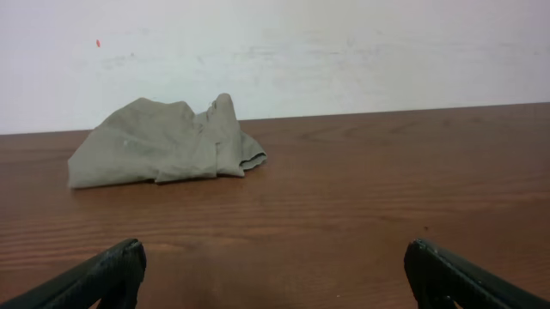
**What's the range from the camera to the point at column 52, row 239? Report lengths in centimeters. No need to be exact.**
It's roughly 32 cm from the lens.

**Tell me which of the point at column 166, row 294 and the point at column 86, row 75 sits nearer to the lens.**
Going with the point at column 166, row 294.

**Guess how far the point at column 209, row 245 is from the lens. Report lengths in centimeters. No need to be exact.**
Around 32 cm.

